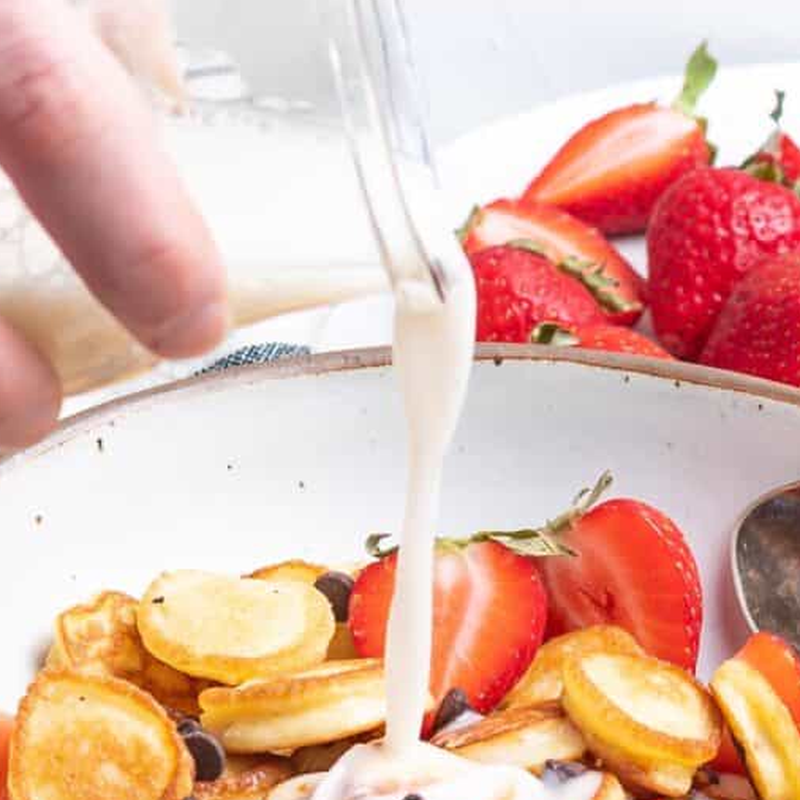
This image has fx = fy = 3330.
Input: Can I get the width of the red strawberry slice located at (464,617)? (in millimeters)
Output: 33
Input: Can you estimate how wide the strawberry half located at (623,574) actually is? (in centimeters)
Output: 3
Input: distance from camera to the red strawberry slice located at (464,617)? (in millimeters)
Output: 555
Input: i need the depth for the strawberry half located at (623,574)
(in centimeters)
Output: 56
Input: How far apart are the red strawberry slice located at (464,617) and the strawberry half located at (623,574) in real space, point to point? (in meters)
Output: 0.03
